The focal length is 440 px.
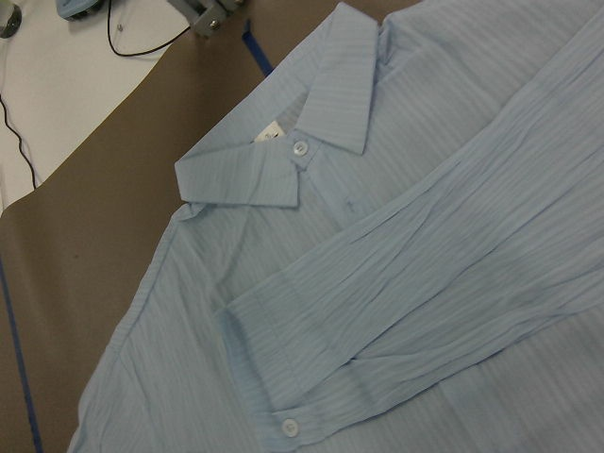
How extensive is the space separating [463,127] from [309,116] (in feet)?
0.403

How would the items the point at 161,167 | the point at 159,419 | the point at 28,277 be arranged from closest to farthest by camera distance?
the point at 159,419 → the point at 161,167 → the point at 28,277

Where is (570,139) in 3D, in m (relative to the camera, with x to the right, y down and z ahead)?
(0.164, -0.053, 0.267)

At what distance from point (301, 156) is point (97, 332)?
0.267m

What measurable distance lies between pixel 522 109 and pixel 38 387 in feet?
1.685

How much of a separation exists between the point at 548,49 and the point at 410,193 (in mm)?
128

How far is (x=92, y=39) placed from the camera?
2.305ft

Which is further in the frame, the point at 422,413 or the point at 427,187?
the point at 427,187

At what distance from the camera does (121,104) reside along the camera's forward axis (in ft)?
1.551

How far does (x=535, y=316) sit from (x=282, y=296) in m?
0.173

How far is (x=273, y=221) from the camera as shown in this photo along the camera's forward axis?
0.357m

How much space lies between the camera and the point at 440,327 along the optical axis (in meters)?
0.282

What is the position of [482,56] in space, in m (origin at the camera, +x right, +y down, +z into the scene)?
(0.125, -0.117, 0.303)

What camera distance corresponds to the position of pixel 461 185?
0.292 meters

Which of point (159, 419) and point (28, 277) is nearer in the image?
point (159, 419)

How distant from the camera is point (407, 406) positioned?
28.3 cm

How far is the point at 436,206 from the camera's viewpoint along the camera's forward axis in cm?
29.8

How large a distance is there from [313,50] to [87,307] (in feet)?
1.089

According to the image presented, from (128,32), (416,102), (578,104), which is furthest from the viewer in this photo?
(128,32)

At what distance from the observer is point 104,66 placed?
67.6cm

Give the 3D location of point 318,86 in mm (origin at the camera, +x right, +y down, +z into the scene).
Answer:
(13, -114, 359)

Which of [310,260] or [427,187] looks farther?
[310,260]

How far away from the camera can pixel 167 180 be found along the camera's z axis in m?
0.421
